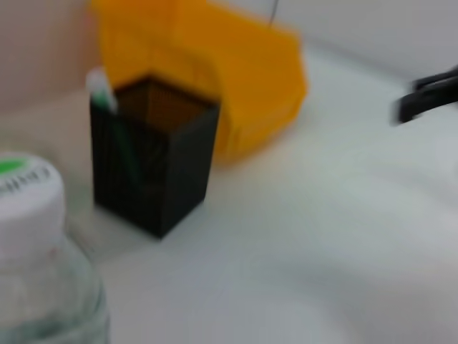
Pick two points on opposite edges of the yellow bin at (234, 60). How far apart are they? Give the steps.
True size ≈ 23.7 cm
Opposite edges: (100, 37), (297, 113)
Size in pixels = sqrt((297 - 100)^2 + (113 - 37)^2) = 211 px
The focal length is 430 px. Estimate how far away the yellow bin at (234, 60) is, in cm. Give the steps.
Distance from the camera = focal length * true size / size in pixels = 430 * 23.7 / 211 = 48.3 cm
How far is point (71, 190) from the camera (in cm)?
40.1
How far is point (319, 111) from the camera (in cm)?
65.5
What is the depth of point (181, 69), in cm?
42.1
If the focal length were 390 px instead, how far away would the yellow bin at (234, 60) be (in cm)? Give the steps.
Distance from the camera = focal length * true size / size in pixels = 390 * 23.7 / 211 = 43.8 cm
